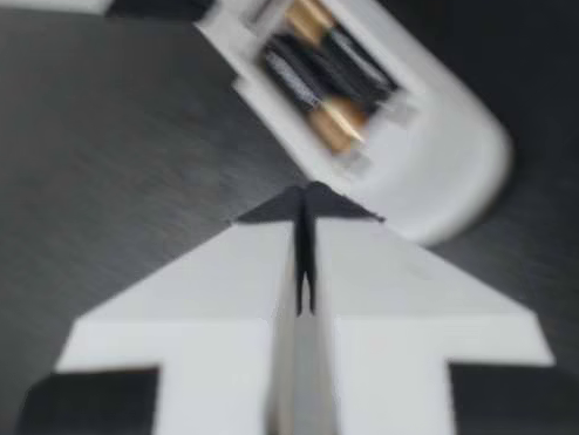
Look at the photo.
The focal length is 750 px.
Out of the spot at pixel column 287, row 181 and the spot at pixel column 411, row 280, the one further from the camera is the spot at pixel column 287, row 181.
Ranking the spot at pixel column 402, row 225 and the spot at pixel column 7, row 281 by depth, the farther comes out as the spot at pixel column 7, row 281.
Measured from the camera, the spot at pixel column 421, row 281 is 77 mm away.
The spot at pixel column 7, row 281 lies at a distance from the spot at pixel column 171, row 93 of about 126 mm.
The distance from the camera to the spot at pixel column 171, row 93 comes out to 286 mm.
